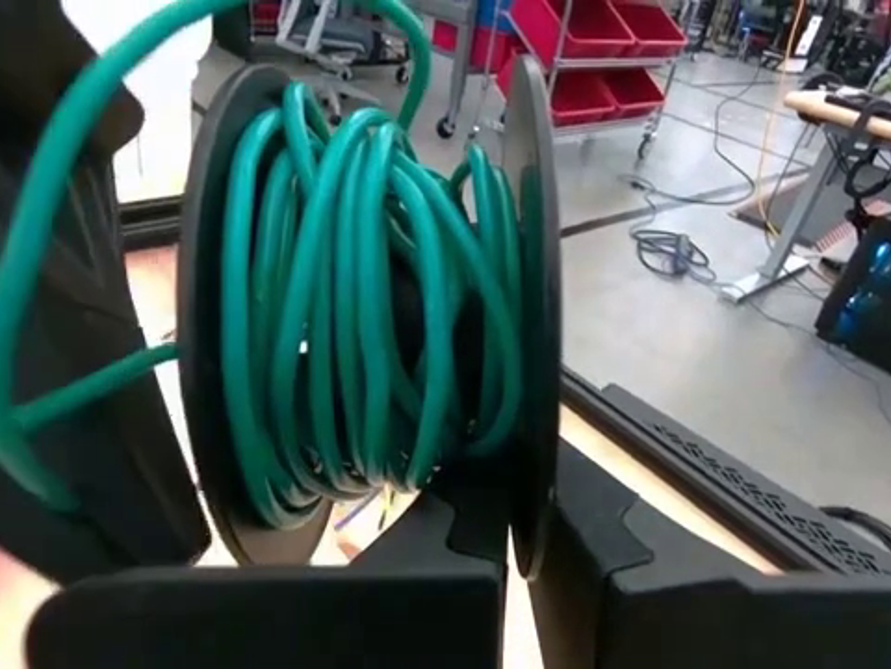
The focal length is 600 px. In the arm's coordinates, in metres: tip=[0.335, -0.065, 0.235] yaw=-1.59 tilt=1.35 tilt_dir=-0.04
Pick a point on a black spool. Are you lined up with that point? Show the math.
Black spool: at (537, 279)
Spot straight below the gripper: (513, 440)
Gap right in the picture ≈ -0.003 m
Gap up in the picture ≈ -0.009 m (as if seen from straight overhead; perspective puts the point's pixel above the landing spot)
Picture right, in the arm's axes = (cos(yaw), sin(yaw)) = (cos(-1.59), sin(-1.59)) = (-0.019, -1.000)
Picture up, in the arm's axes = (-sin(yaw), cos(yaw)) = (1.000, -0.019)
Move = gap right · picture right + gap up · picture up = -0.003 · (-0.019, -1.000) + (-0.009) · (1.000, -0.019) = (-0.009, 0.003) m
Target = tip + move = (0.335, -0.065) + (-0.009, 0.003) = (0.326, -0.062) m
Length of the move = √((-0.009)² + 0.003²) = 0.009 m
Lined up (within 0.02 m)? 0.009 < 0.02, so yes
